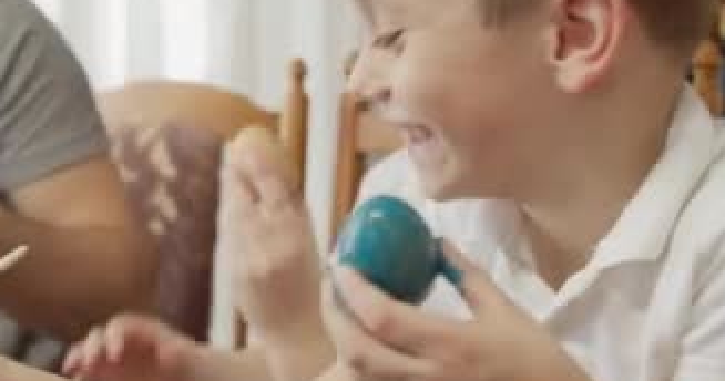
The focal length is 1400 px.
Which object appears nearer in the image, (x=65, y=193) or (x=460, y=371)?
(x=460, y=371)

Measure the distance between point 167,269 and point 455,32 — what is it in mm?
977

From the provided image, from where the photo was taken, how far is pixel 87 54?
260 cm

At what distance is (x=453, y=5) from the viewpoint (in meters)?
0.82

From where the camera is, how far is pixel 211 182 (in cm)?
174

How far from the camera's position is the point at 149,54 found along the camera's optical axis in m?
2.61

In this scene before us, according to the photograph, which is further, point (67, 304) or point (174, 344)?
point (67, 304)

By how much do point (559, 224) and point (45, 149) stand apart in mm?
743

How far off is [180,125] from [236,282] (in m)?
0.79

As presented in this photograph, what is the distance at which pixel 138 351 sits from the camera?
38.2 inches

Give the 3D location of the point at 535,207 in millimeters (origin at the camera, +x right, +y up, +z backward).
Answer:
(112, -11, -925)

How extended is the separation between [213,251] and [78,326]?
11.7 inches

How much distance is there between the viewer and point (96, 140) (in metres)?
1.53

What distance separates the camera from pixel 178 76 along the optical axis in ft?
8.64

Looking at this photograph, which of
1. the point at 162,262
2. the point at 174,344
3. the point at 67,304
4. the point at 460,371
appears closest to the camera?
the point at 460,371

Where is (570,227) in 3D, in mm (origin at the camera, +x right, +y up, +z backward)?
(135, -24, -926)

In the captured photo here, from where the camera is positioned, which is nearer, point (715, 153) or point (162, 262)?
point (715, 153)

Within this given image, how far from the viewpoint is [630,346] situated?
0.88m

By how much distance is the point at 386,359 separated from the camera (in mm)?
637

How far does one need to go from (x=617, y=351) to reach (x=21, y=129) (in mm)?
837

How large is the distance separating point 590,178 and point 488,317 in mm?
264

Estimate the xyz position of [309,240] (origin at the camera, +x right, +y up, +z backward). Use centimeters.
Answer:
(-4, -3, -94)

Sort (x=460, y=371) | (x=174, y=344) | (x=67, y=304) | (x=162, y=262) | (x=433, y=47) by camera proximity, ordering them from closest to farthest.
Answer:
(x=460, y=371) → (x=433, y=47) → (x=174, y=344) → (x=67, y=304) → (x=162, y=262)
